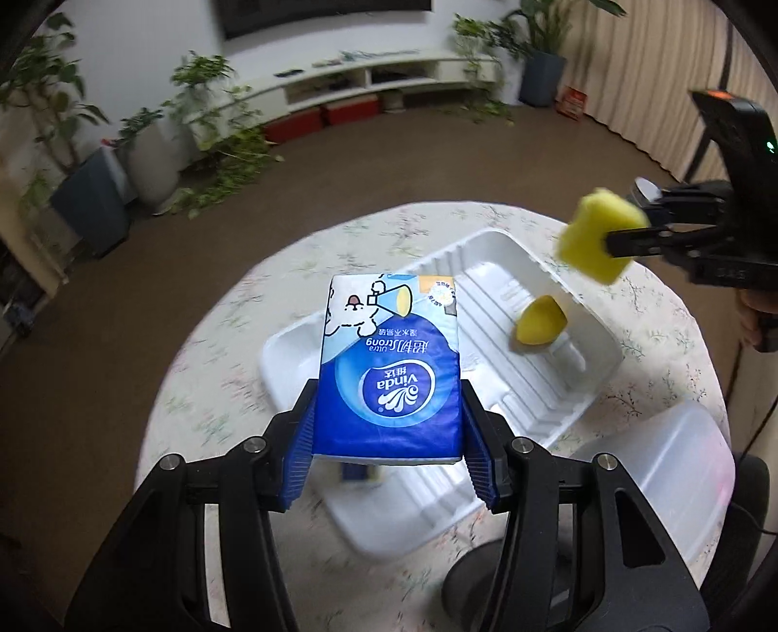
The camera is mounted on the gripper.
Not the length, the width: how wide is the blue plastic-wrapped tissue pack?
A. 3 cm
B. 5 cm
Answer: B
distance from the yellow foam sponge block at (601, 214) to the white ribbed foam tray at (541, 389)?
A. 10 cm
B. 15 cm
C. 7 cm
D. 5 cm
Answer: B
Say the depth of the white ribbed foam tray.
A. 39 cm
B. 115 cm
C. 67 cm
D. 23 cm
Answer: D
Who is nearer to the camera, the blue plastic-wrapped tissue pack or the yellow foam sponge block at (601, 214)?
A. the yellow foam sponge block
B. the blue plastic-wrapped tissue pack
Answer: B
